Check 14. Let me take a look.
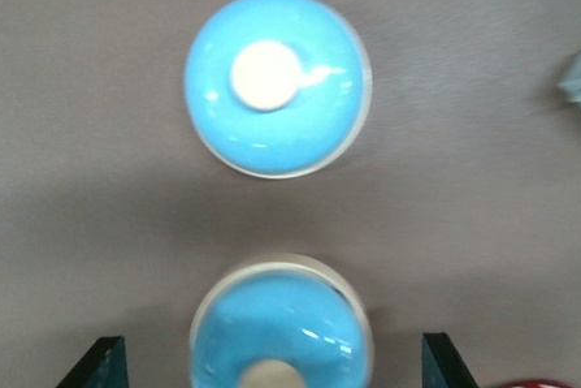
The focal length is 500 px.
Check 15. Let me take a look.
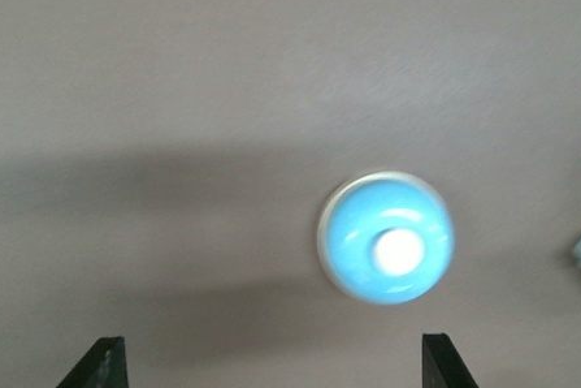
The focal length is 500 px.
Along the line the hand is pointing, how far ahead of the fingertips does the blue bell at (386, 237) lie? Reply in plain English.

To be level with the blue bell at (386, 237), the gripper must still advance 5.2cm.

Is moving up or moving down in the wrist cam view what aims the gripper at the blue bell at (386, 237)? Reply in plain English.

To be aimed dead at the blue bell at (386, 237), I should move in my camera view up.

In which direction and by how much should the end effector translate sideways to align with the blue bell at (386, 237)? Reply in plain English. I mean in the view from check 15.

Centering the tool tip on the blue bell at (386, 237) calls for a sideways translation of 4.5cm right.

